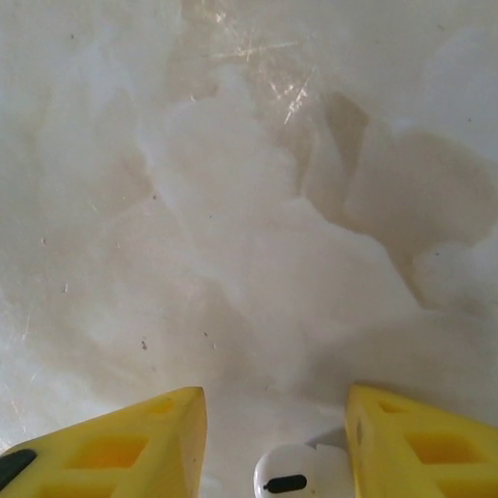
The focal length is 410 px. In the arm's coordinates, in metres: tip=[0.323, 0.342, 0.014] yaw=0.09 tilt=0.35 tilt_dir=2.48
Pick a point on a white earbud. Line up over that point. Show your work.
White earbud: pixel (293, 479)
Where the gripper would land: (281, 397)
Gap right in the picture ~ 0.006 m
Gap up in the picture ~ -0.014 m
Picture right, in the arm's axes = (cos(yaw), sin(yaw)) = (cos(0.09), sin(0.09)) = (0.996, 0.090)
Picture up, in the arm's axes = (-sin(yaw), cos(yaw)) = (-0.090, 0.996)
Move = gap right * picture right + gap up * picture up = 0.006 * (0.996, 0.090) + (-0.014) * (-0.090, 0.996) = (0.007, -0.013) m
Goal = tip + move = (0.323, 0.342) + (0.007, -0.013) = (0.330, 0.329) m
Length of the move = sqrt(0.007**2 + (-0.013)**2) = 0.015 m
Lined up to begin with (within 0.02 m)? 0.015 < 0.02, so yes
